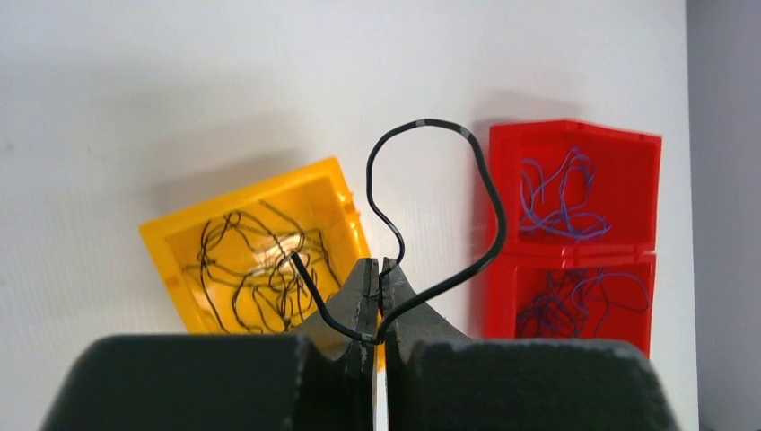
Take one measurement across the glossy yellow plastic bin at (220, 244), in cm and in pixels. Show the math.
Actual size ≈ 11.6 cm
Edge pixels: (170, 293), (360, 225)
Size in pixels = √((360 − 170)² + (293 − 225)²) = 202 px
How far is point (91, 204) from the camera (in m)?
0.253
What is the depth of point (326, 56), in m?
0.316
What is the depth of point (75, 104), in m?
0.247
